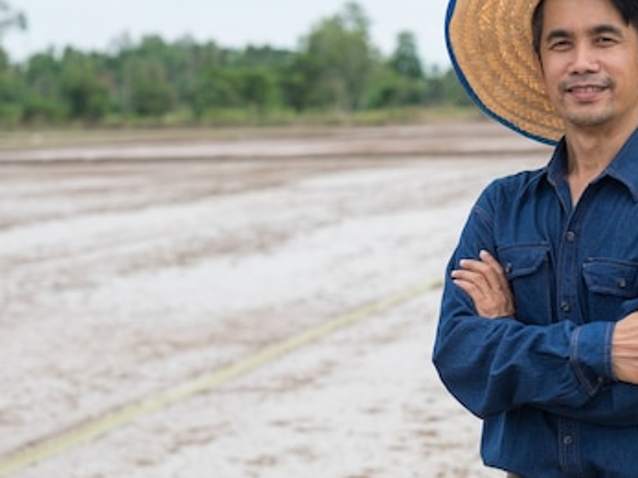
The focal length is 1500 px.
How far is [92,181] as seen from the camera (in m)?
27.2

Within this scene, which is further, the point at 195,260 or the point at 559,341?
the point at 195,260

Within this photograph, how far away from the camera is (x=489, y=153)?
114 feet

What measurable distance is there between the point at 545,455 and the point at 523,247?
379 mm

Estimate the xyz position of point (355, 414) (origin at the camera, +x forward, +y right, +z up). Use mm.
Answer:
(7464, 183, -870)

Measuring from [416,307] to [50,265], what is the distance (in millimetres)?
4349

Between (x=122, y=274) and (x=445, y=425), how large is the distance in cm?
629

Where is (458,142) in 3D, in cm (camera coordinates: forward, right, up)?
(4357, 407, 281)

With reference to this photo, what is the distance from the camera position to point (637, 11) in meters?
2.84

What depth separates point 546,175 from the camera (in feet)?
9.17

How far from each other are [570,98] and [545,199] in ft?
0.65

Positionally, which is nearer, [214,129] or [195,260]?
[195,260]

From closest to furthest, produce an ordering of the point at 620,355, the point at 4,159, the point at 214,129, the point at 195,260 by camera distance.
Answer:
1. the point at 620,355
2. the point at 195,260
3. the point at 4,159
4. the point at 214,129

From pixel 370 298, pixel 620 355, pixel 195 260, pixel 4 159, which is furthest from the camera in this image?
pixel 4 159

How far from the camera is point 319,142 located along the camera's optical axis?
47.8m

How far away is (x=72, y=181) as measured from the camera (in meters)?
27.3

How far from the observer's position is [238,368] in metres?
8.77

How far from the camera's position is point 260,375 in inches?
335

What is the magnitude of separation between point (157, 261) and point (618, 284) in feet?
37.6

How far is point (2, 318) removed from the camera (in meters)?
10.7

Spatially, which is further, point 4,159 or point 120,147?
point 120,147

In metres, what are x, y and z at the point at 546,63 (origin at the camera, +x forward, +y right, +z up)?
(2.81, 0.43, 0.33)

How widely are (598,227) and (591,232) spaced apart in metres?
0.02
